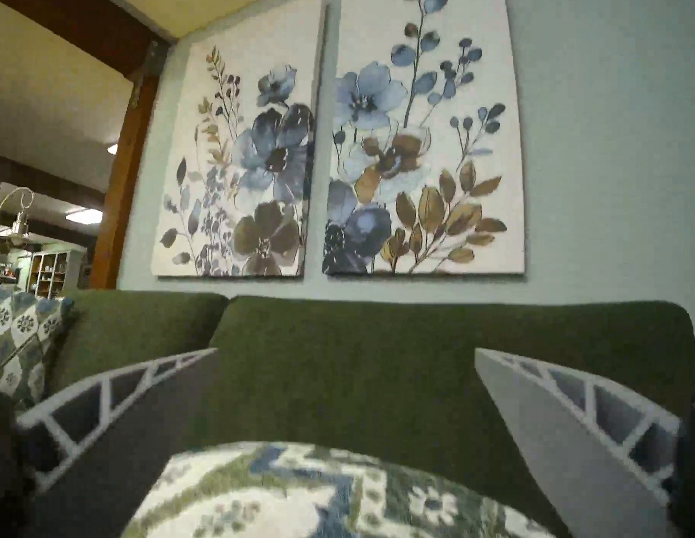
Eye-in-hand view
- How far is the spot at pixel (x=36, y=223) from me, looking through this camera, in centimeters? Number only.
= 548.2
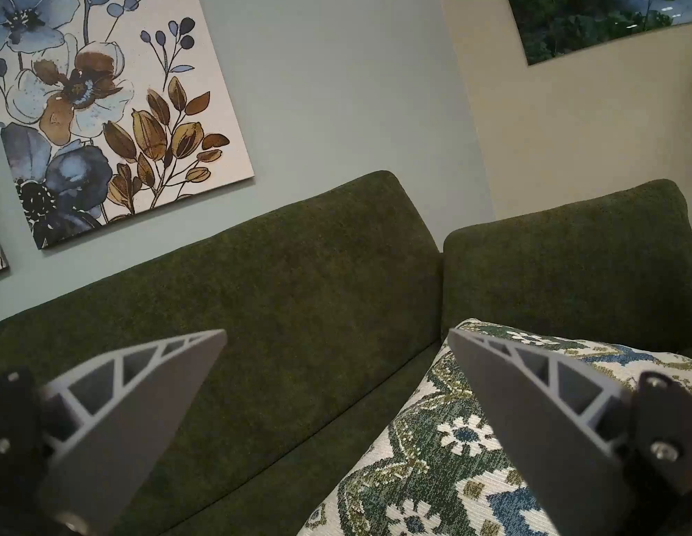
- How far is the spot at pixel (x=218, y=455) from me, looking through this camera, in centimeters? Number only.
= 54.6
